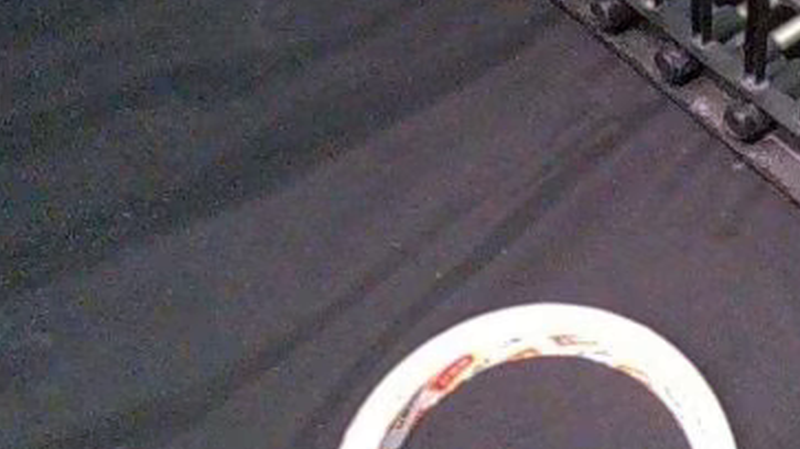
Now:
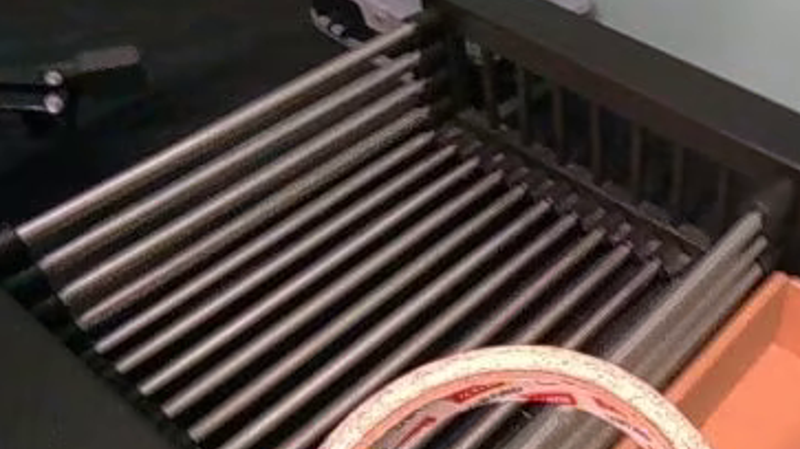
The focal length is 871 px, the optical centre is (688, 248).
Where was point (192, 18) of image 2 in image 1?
out of view
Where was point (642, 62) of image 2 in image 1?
out of view
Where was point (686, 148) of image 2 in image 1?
out of view
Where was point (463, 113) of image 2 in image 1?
out of view
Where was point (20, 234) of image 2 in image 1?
out of view
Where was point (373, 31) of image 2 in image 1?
out of view
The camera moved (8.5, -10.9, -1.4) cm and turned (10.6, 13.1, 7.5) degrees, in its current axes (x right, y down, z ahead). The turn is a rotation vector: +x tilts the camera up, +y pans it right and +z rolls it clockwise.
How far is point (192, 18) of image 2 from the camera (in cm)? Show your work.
In image 1: out of view, so can't triangulate
Estimated depth ≈ 53.4 cm
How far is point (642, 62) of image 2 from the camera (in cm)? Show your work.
In image 1: out of view, so can't triangulate
Estimated depth ≈ 36.7 cm
